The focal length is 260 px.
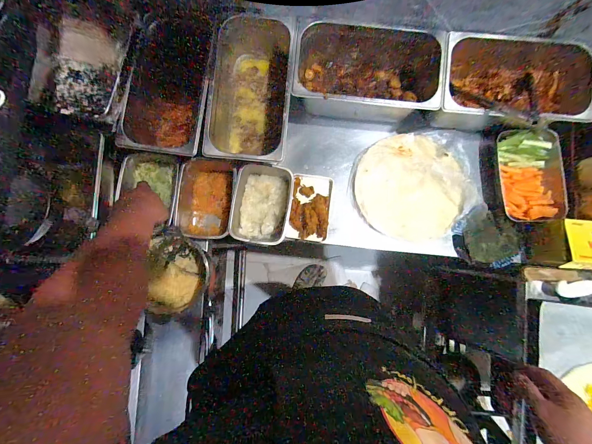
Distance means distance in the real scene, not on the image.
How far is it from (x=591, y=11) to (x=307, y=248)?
4.043 feet

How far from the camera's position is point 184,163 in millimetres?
613

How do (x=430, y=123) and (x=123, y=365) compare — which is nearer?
(x=123, y=365)

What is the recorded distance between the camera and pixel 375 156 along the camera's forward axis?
674 millimetres

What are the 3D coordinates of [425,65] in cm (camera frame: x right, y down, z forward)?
(29.4, -35.4, 59.6)

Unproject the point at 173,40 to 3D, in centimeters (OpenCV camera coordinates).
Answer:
(-27.7, -41.1, 59.6)

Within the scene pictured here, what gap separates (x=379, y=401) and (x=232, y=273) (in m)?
1.246

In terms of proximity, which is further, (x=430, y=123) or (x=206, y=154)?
(x=430, y=123)

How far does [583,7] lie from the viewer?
1.621 ft

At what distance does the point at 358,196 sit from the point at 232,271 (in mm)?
931

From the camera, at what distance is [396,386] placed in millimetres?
250

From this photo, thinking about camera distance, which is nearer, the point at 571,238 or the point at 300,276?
the point at 571,238

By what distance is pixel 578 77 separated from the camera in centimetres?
56.1

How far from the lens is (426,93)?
0.617 metres

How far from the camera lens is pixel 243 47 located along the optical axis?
65.3 centimetres

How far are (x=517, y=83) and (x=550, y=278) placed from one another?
1.535 feet

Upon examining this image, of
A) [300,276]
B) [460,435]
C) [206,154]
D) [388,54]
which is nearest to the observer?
[460,435]

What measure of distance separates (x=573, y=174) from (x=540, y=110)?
18.8cm

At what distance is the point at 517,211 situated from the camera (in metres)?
0.641

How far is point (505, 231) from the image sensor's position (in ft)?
2.113

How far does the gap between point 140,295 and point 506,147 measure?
980 millimetres

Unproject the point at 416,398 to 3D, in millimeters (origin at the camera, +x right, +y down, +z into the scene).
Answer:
(117, 172, 255)

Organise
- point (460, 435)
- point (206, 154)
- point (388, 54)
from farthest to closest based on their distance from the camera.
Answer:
point (388, 54) > point (206, 154) > point (460, 435)
